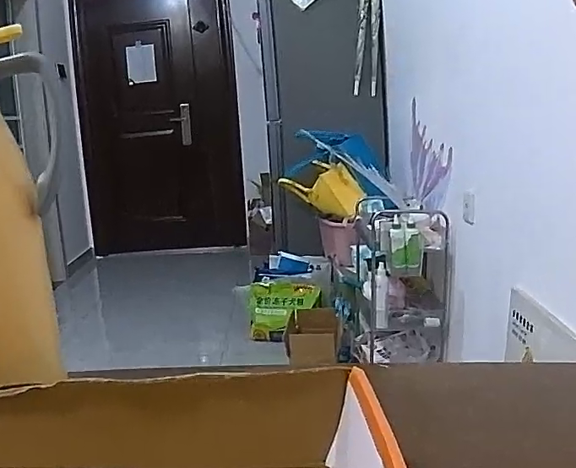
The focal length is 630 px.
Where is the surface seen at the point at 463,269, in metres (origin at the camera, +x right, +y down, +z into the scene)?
(0.523, 0.083, 1.841)

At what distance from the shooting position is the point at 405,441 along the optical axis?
1.343 ft

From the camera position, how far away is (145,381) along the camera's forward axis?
35.0 cm

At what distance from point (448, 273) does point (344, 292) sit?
553 mm

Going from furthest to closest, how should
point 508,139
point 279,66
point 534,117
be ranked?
point 279,66
point 508,139
point 534,117

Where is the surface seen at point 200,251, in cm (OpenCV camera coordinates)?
(-63.8, 12.4, 461.6)

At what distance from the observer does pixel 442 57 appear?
6.447 ft

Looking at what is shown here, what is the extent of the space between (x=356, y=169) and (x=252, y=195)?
2.26m

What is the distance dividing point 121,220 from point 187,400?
4.43 metres

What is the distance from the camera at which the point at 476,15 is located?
1.60m

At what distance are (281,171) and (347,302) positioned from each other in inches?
32.64

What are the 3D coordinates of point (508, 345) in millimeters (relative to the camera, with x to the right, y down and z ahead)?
(530, 236, 1425)

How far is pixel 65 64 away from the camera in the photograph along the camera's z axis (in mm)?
4351

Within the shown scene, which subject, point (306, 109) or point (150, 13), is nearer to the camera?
point (306, 109)

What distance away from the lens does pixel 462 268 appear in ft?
6.11

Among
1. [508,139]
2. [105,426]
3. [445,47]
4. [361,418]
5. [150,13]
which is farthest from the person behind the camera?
[150,13]

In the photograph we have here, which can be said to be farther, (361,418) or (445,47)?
(445,47)

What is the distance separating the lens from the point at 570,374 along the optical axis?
52.4 cm

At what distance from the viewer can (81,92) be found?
4.48 m

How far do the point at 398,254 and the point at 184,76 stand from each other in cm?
306.3

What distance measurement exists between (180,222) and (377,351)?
284.2cm

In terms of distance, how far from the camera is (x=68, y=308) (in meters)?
3.45

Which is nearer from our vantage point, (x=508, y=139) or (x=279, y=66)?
(x=508, y=139)
